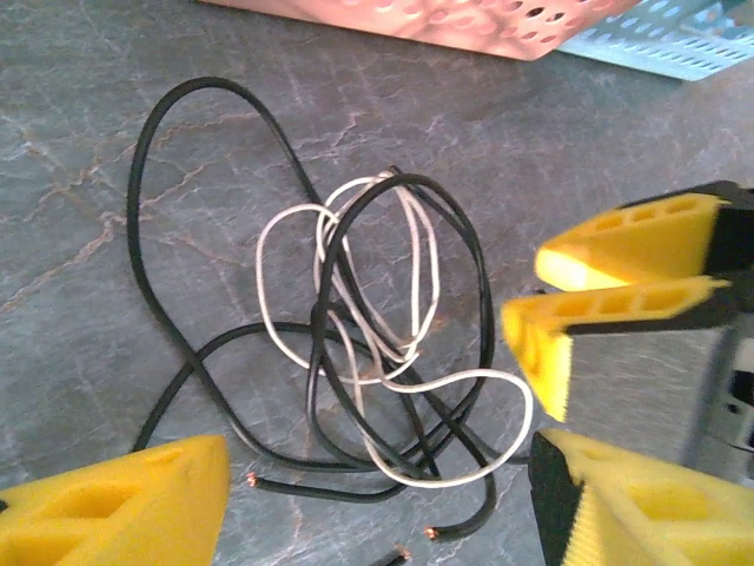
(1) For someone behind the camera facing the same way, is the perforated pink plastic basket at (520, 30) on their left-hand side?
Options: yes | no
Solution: no
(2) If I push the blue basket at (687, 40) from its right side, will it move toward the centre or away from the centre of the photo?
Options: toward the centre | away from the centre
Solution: toward the centre
